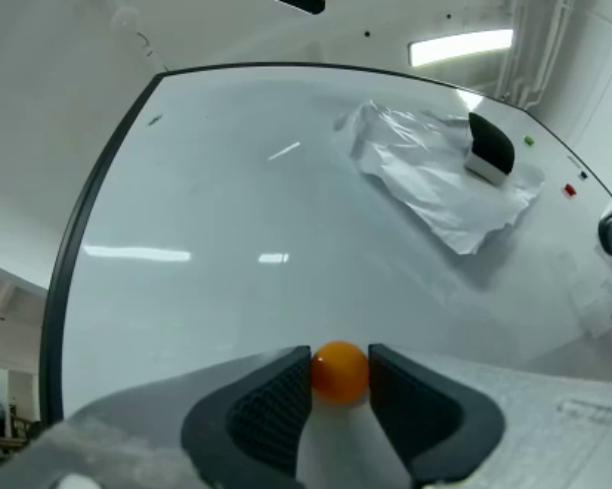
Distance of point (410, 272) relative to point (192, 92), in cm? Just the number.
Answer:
36.4
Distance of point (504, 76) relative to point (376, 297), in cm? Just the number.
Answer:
349.3
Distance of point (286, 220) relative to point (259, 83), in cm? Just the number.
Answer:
28.0
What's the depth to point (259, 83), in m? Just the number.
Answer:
0.298
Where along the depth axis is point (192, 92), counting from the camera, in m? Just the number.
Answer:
0.273
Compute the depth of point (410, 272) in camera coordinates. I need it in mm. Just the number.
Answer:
139
